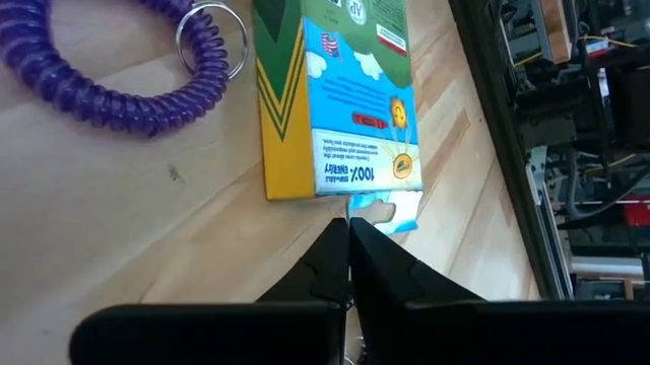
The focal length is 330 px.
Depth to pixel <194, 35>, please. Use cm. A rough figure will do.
~8 centimeters
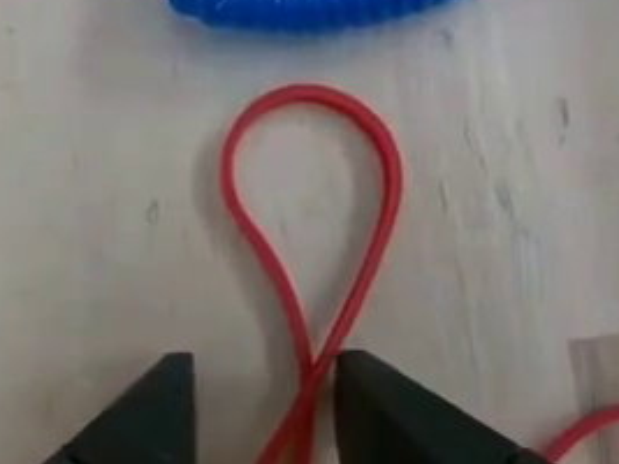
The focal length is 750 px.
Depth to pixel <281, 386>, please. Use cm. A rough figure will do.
~11 centimeters
